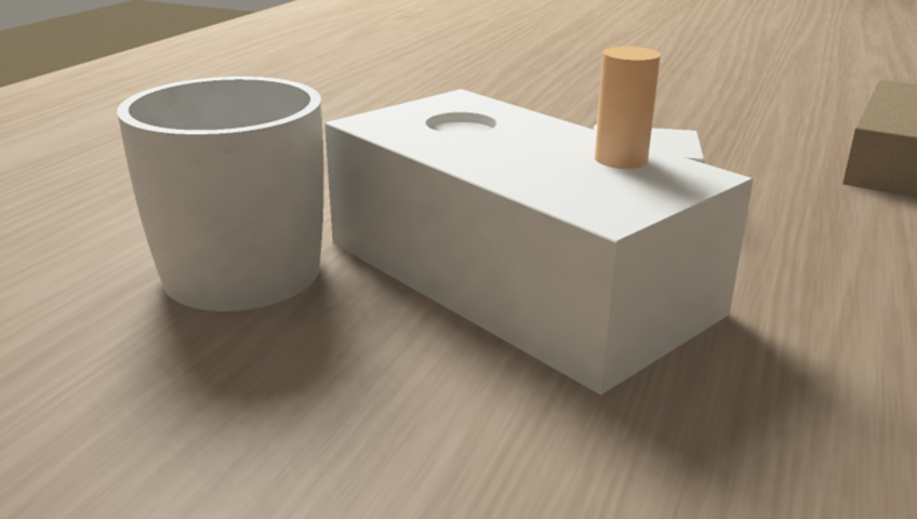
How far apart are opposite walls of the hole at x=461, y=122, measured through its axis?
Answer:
3.2 cm
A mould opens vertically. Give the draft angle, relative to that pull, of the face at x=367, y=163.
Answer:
0°
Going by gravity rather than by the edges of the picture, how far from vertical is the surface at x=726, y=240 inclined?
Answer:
0°
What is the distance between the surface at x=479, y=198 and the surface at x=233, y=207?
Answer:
9.4 cm
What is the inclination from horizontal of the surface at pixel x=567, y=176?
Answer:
0°
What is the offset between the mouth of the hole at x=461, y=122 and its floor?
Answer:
0.5 cm
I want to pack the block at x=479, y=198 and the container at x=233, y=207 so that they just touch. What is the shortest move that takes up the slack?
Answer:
0.8 cm
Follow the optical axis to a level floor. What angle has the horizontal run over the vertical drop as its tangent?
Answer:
63°
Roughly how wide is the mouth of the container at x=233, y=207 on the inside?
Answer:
7.1 cm
